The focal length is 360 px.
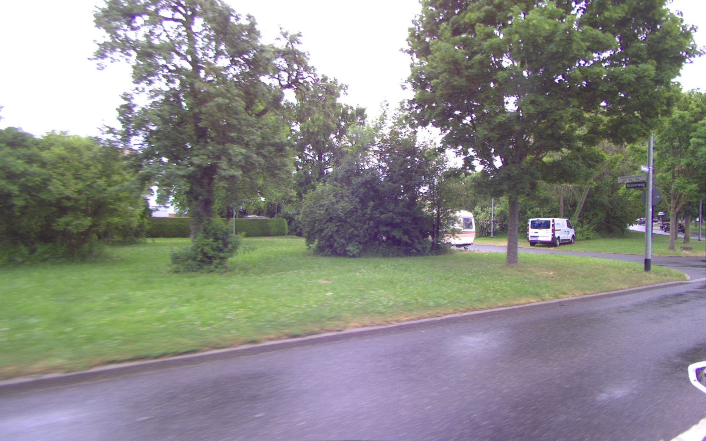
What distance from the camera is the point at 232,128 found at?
10.1 metres

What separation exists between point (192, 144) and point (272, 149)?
8.62ft

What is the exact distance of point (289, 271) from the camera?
29.8 feet

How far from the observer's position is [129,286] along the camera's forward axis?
703 centimetres

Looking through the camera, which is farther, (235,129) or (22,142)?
(22,142)

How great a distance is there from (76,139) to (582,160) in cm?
1834

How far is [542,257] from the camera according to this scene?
44.7 ft

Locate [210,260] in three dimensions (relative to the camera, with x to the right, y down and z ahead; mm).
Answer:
(-4330, 1053, 10758)

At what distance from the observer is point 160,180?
32.0ft

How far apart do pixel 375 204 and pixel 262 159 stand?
5.63 metres

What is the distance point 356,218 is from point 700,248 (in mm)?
20118

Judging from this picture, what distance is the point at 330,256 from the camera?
1313 cm

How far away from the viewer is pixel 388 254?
46.2 ft

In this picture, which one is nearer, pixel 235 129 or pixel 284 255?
pixel 235 129

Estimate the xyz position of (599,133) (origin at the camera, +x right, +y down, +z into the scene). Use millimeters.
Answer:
(7078, -2512, 10527)

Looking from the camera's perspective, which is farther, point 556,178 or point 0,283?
point 556,178

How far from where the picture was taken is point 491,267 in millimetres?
10231

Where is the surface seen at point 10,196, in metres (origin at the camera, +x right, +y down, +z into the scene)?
(-11.16, -0.83, 11.70)

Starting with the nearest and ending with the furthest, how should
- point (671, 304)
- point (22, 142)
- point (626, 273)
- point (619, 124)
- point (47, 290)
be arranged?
point (47, 290), point (671, 304), point (619, 124), point (626, 273), point (22, 142)

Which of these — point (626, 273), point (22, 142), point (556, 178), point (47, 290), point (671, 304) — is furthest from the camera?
point (22, 142)

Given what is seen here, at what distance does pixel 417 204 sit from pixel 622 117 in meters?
8.19

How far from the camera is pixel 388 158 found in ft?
49.4

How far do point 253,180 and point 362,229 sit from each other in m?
5.78
